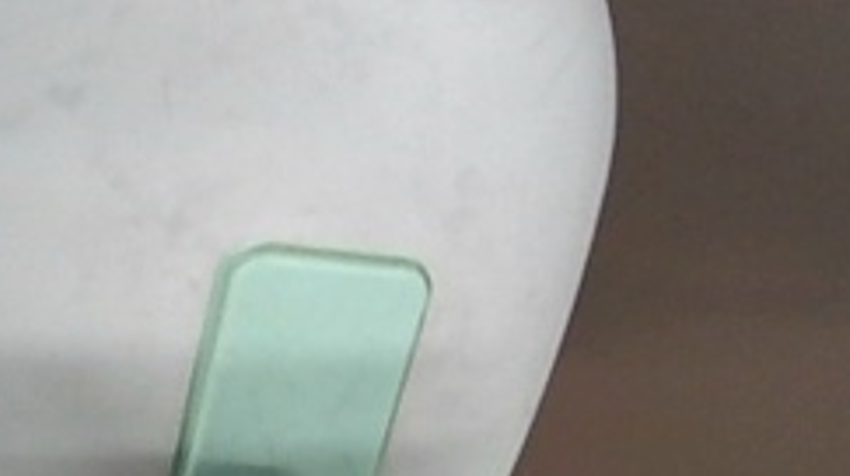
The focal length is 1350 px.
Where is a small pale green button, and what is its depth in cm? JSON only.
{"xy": [309, 330], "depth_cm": 15.9}
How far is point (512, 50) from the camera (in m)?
0.154
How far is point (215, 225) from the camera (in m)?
0.152
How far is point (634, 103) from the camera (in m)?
0.365
